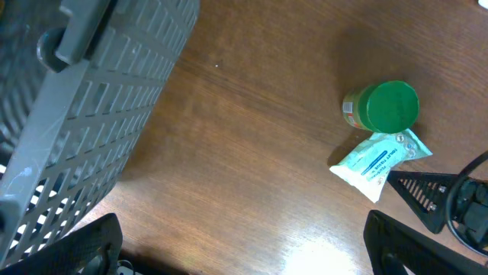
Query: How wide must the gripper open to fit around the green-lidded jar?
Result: 5.9 cm
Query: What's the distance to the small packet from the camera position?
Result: 35.4 cm
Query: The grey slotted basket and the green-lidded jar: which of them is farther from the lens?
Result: the green-lidded jar
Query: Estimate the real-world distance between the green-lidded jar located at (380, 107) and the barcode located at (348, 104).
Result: 6.0 cm
